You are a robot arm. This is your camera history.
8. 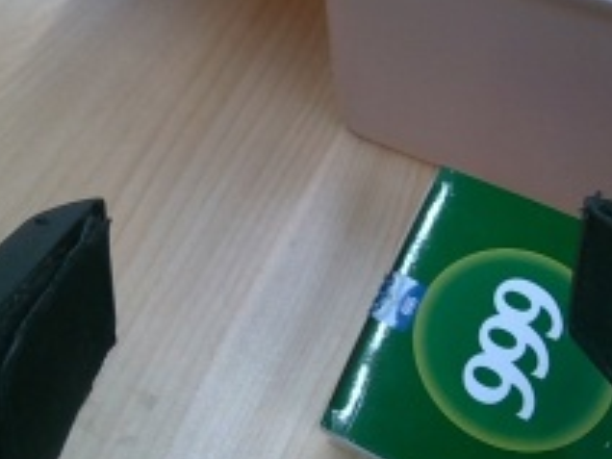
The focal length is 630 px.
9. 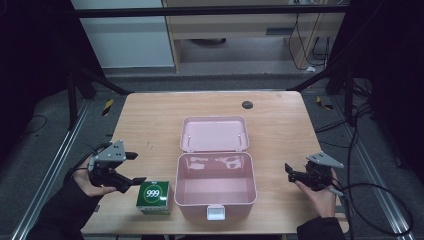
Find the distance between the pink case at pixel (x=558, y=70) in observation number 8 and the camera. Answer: 19.0 cm
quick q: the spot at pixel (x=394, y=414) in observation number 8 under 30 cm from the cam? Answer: Yes
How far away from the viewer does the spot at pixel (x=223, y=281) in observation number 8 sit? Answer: 26.5 cm
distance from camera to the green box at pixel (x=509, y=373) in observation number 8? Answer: 17.2 cm
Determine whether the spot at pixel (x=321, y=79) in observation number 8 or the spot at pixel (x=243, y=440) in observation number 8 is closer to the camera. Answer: The spot at pixel (x=243, y=440) in observation number 8
